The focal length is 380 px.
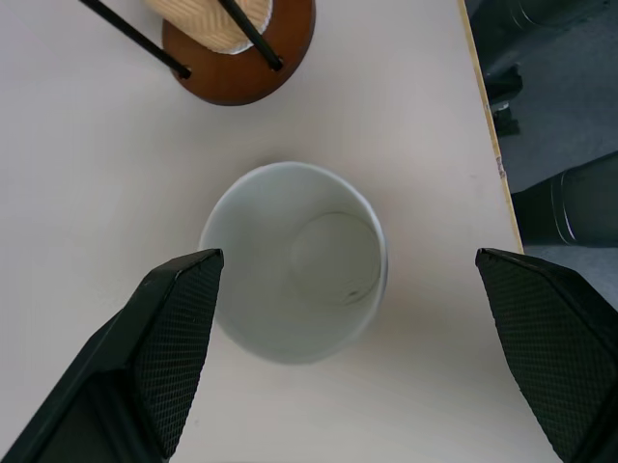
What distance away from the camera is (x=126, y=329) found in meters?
0.063

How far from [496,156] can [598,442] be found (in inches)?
6.90

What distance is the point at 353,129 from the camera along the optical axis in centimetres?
23.0

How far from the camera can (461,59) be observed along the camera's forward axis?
0.216 meters

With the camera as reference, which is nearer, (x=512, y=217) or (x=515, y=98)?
(x=512, y=217)

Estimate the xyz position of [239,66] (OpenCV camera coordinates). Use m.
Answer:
(-0.044, -0.107, 0.242)

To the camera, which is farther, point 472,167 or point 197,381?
point 472,167

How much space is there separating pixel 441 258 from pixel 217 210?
0.130 m

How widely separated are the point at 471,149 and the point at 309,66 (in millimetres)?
111

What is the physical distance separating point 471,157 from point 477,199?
24 mm

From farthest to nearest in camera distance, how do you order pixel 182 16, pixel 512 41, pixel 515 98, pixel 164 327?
pixel 515 98 → pixel 512 41 → pixel 182 16 → pixel 164 327

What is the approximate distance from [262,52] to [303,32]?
33 millimetres

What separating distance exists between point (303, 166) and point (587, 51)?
3.192 ft

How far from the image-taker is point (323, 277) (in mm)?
228

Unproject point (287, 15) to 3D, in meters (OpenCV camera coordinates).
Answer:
(-0.014, -0.135, 0.233)

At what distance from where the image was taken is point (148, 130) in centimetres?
26.9

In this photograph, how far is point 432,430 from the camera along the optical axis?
21.2cm

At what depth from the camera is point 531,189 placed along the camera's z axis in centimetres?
45.3

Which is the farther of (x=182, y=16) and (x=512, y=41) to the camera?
(x=512, y=41)

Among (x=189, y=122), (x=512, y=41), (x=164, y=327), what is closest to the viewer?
(x=164, y=327)

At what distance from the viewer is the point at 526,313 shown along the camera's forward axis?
0.266 ft

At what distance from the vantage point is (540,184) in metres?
0.437

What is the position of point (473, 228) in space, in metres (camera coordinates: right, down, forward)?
(0.091, -0.003, 0.210)
